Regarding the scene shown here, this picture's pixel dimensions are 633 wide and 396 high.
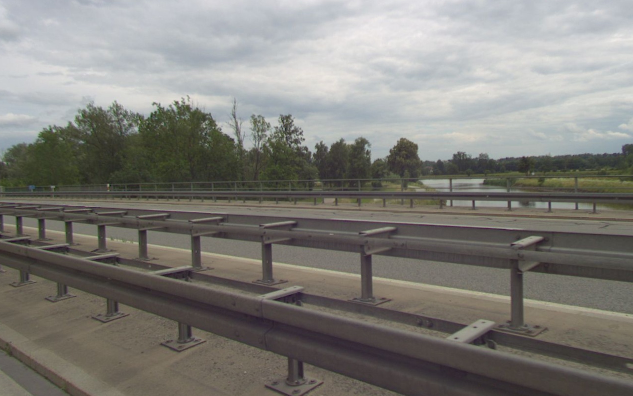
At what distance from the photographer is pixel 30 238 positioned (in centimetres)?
1037

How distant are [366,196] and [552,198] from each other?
7.44 m

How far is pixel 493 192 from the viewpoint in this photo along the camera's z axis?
16.7 meters

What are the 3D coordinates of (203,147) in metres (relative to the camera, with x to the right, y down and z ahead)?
(-14.15, -6.16, 62.04)

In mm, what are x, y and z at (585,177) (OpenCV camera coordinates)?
(8834, -666, 15807)

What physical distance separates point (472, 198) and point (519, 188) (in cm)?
175

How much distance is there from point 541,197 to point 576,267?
1345cm

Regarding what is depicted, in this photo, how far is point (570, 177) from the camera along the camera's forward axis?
52.7 feet

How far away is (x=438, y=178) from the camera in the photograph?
19.6 meters

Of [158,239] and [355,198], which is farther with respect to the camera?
[355,198]

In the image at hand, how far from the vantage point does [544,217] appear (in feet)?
49.6

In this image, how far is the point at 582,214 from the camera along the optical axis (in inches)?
592

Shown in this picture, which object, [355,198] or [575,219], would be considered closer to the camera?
[575,219]

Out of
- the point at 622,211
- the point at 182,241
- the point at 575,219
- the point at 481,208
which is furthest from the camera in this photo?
the point at 481,208

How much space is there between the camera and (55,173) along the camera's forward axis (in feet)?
238

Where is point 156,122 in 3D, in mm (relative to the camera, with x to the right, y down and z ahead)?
(-20511, -9515, 63751)

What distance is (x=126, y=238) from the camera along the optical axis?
36.3 ft

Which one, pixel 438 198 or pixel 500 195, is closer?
pixel 500 195

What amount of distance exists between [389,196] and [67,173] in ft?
222

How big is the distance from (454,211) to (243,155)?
49306mm

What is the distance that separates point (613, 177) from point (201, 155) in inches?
2152

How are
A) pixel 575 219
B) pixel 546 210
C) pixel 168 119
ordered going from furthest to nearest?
pixel 168 119 → pixel 546 210 → pixel 575 219

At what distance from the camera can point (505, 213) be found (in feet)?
53.7
